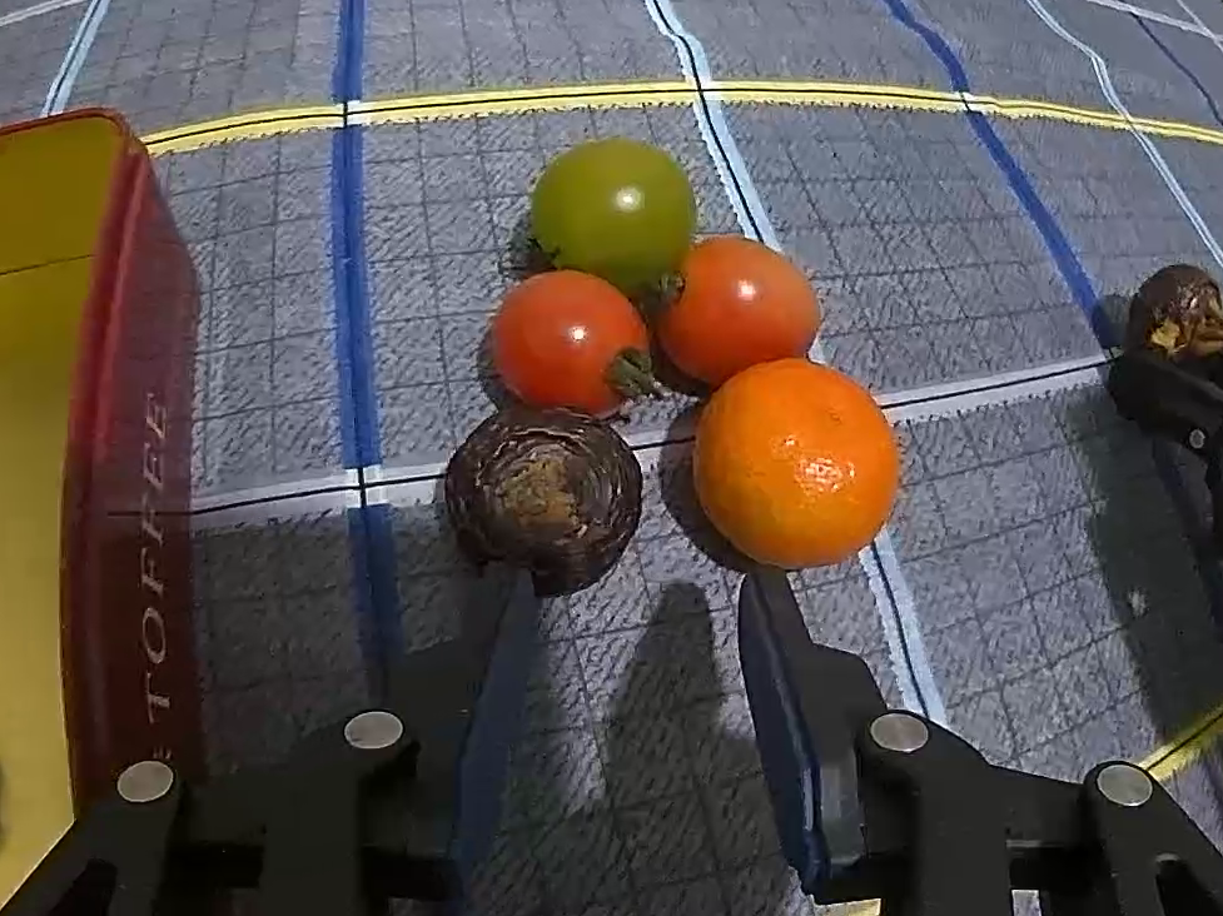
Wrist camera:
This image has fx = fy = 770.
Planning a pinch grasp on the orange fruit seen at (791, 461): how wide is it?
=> 38mm
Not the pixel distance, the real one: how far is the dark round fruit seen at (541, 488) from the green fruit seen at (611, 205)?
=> 60mm
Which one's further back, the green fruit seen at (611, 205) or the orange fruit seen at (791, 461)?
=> The green fruit
